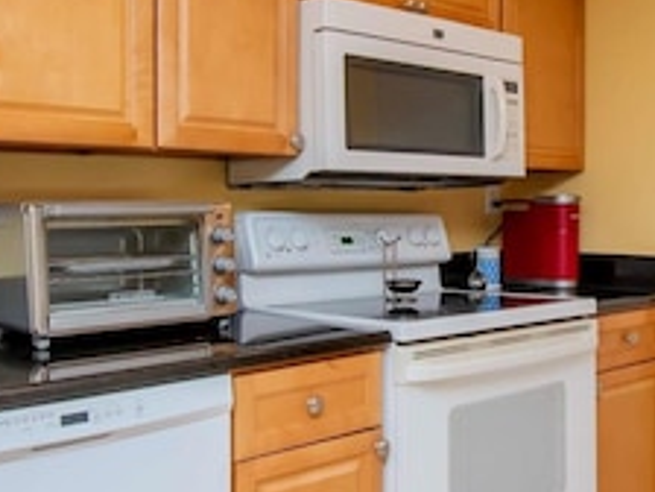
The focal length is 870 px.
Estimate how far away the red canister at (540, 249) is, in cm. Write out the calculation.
Endpoints: (540, 195), (540, 291)
Real size ≈ 31.6 cm
Size in pixels = 291 - 195 = 96 px
Depth = focal length × real size / size in pixels = 870 × 31.6 / 96 = 286.4 cm
